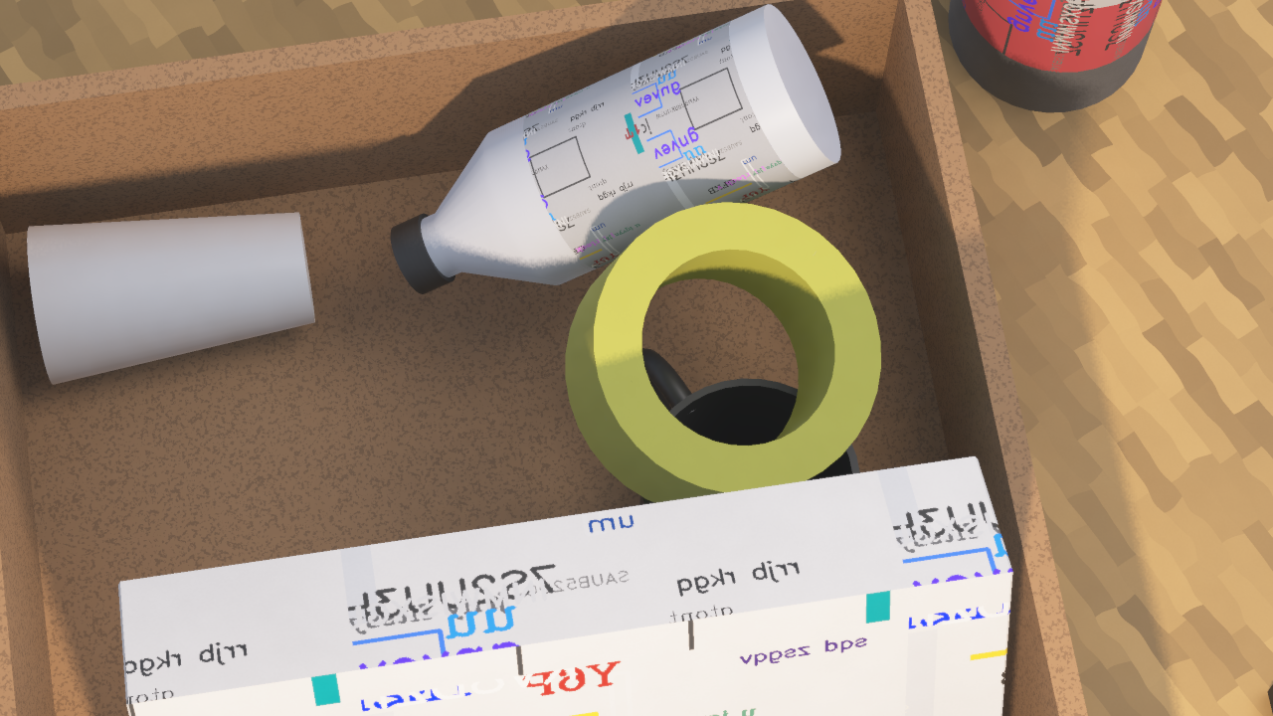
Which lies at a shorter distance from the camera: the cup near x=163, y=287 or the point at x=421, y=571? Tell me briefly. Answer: The point at x=421, y=571 is closer.
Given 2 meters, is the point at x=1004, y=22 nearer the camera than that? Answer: yes
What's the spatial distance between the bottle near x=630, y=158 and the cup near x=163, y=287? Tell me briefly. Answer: That's roughly 0.21 meters.
